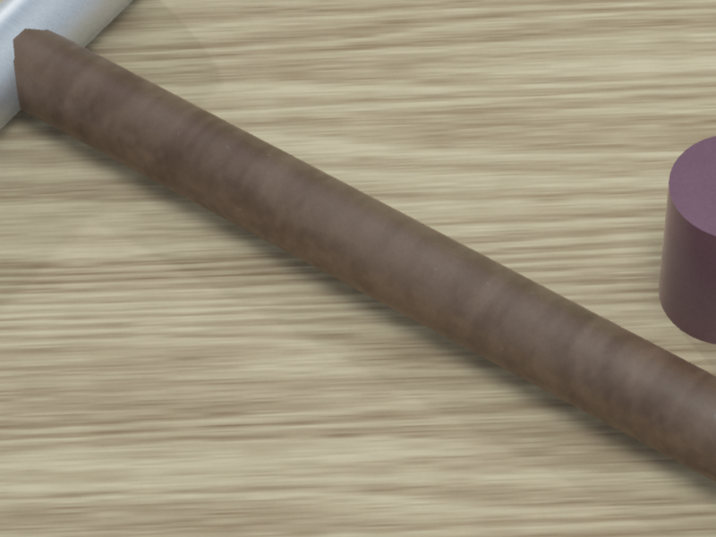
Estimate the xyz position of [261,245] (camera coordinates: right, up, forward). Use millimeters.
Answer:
(-27, 6, 811)

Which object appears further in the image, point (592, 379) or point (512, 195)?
point (512, 195)

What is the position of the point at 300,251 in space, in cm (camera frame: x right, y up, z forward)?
(-1.6, 0.5, 79.3)

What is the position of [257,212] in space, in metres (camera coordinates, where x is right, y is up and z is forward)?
(-0.028, 0.016, 0.795)

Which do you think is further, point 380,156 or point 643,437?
point 380,156

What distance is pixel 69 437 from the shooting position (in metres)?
0.771

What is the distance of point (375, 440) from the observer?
30.23 inches

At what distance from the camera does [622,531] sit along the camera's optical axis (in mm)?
748

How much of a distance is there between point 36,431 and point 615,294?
0.165 metres

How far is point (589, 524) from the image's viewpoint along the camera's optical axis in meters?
0.749

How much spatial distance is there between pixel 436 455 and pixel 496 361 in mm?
31

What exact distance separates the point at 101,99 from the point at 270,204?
6.2 cm

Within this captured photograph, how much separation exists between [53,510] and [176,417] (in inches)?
1.71

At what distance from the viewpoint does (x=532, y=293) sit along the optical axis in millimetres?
766

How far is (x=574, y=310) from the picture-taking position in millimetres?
763

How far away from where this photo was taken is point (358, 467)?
0.763 metres

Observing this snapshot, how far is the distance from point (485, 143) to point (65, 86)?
123 millimetres

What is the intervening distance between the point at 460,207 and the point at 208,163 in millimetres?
75

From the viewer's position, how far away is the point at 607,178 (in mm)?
824

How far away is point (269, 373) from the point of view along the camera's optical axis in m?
0.783
